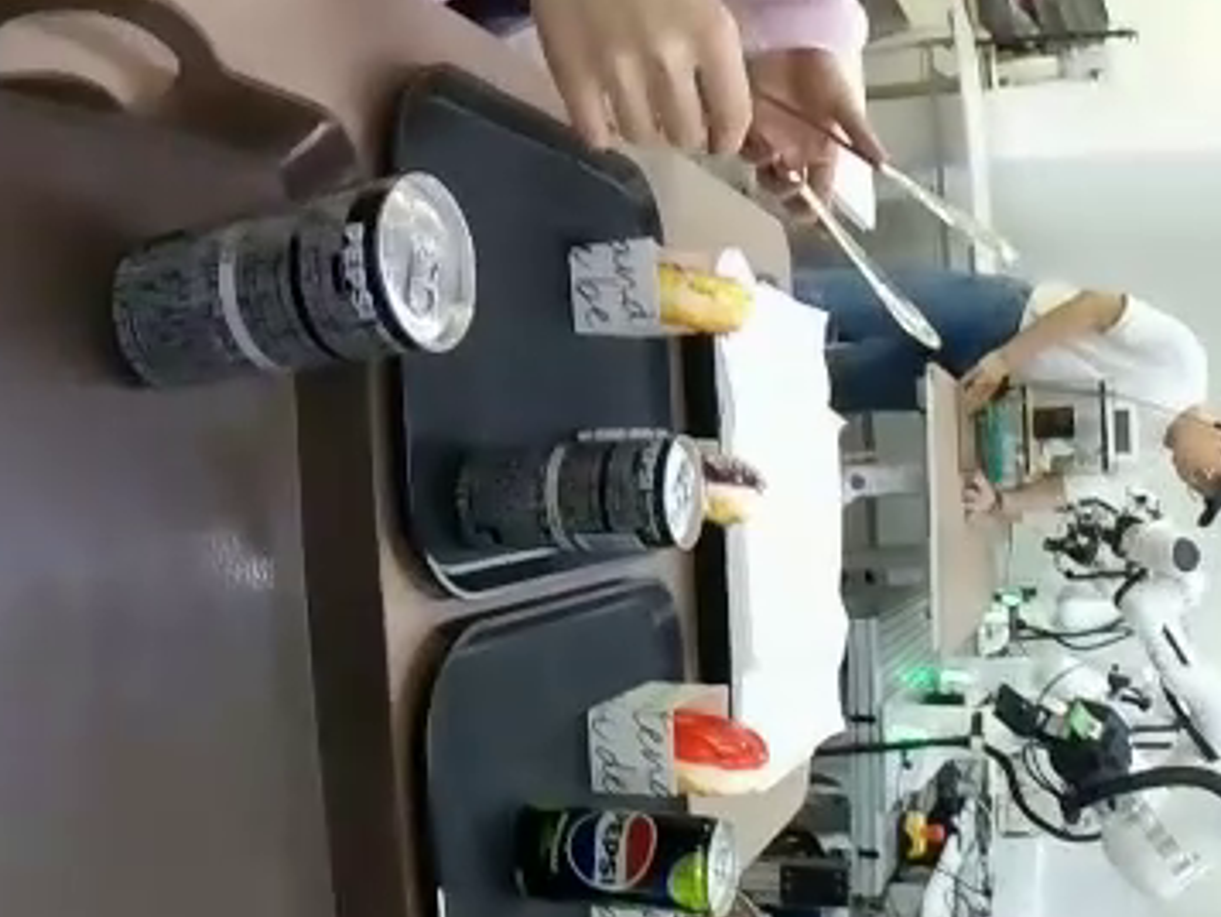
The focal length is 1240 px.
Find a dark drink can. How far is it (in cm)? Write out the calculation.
Pixel: (589, 491)
Edge pixels: (460, 491), (702, 491)
Size in the image = 702 − 460 = 242 px
True size ≈ 11.5 cm
Distance from the camera = focal length × true size ÷ size in the image = 1240 × 11.5 ÷ 242 = 58.9 cm
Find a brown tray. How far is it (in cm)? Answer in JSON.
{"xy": [49, 744], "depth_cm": 35.4}
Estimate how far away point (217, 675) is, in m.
0.431
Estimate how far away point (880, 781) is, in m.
2.753
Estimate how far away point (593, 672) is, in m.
0.740
